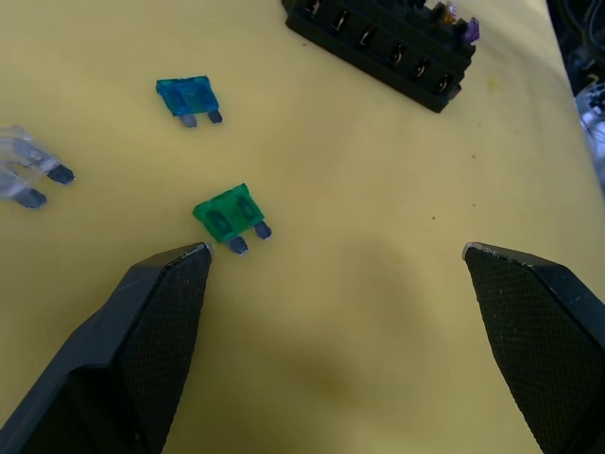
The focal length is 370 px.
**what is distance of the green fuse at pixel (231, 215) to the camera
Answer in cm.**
~10.9 centimeters

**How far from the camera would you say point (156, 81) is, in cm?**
~12.6 centimeters

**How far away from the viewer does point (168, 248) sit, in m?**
~0.098 meters

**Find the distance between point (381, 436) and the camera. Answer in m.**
~0.098 meters

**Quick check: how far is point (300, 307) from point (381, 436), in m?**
~0.040 meters

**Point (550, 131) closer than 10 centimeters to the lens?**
no

